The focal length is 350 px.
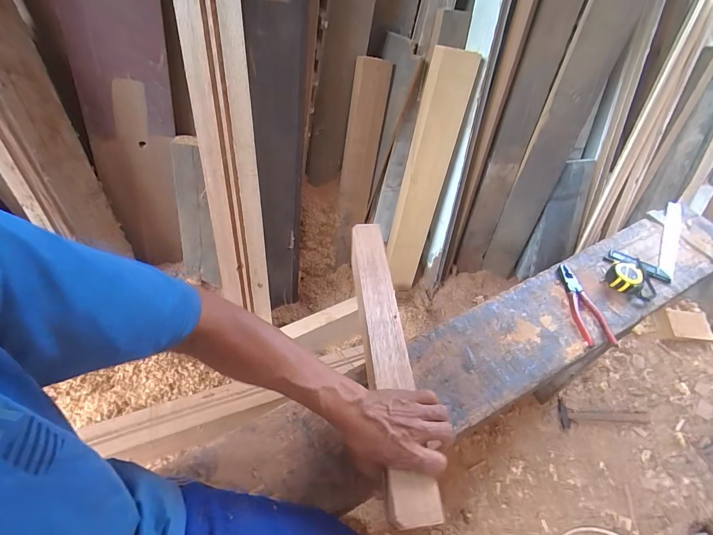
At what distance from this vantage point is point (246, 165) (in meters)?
0.688

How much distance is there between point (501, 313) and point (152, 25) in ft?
2.701

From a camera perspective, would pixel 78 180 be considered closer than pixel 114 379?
Yes

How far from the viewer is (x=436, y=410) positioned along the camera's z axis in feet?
1.507

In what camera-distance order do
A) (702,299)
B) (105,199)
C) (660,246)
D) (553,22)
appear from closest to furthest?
1. (105,199)
2. (660,246)
3. (553,22)
4. (702,299)

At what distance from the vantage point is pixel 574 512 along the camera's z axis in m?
1.014

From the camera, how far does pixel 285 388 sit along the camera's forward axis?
410 millimetres

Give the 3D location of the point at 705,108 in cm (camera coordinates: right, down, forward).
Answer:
(114.7, -52.4, 115.1)

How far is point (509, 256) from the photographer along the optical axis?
1298 mm

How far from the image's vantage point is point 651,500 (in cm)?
103.1

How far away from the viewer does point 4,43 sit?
1.746 ft

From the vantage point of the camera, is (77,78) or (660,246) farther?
(660,246)

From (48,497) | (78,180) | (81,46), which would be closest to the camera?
(48,497)

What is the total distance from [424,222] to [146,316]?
96.6cm

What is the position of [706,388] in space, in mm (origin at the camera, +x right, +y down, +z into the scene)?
(1206, 417, 1205)

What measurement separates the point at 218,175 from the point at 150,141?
0.532 feet

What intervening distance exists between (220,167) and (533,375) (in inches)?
27.70

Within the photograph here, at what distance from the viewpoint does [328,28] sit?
761 mm

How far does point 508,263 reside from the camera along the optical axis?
1.312 m

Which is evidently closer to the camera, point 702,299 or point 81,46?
point 81,46

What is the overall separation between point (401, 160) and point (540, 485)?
106.5cm

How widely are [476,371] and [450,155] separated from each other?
69.9cm

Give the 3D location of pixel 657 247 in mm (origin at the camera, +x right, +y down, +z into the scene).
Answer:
(735, -49, 855)
